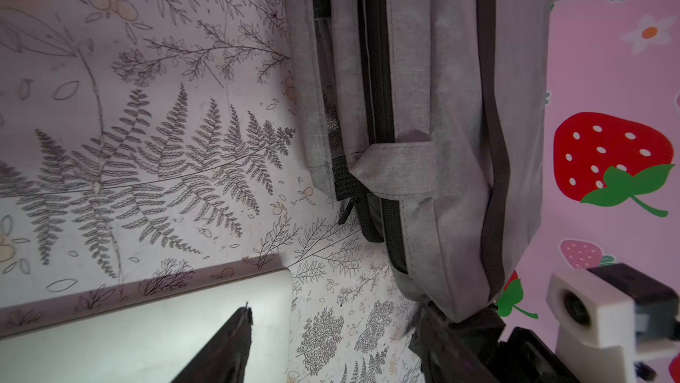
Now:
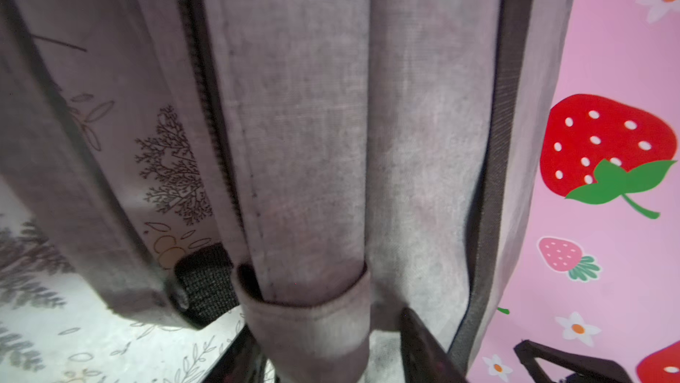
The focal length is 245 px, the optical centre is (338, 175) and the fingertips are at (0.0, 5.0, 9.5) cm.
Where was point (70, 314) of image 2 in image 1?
[282, 174]
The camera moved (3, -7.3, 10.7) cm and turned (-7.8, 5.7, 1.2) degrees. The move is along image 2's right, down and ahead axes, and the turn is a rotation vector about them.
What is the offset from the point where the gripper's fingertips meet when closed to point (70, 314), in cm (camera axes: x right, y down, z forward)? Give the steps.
In image 1: (282, 174)
Lens distortion: small
With the camera's turn undone = (282, 174) rotated by (7.8, -5.7, -1.2) degrees = (255, 141)
Parallax in x = 255 - 70 = 185 px
Pixels from centre = 255 - 338 = -83 px
Depth = (focal length * move right - pixels from centre * move ahead) / parallax = (245 * 3 - (-83) * 10.7) / 185 = (735 - (-888.1)) / 185 = 1623.1 / 185 = 8.8 cm
Right of the camera ~ -9.7 cm
Down from the camera ~ 4.7 cm
Offset = (right, down, depth) - fingertips = (-9.7, 4.7, 8.8) - (0.0, 5.0, 9.5) = (-9.7, -0.3, -0.7) cm
Between the fingers? no
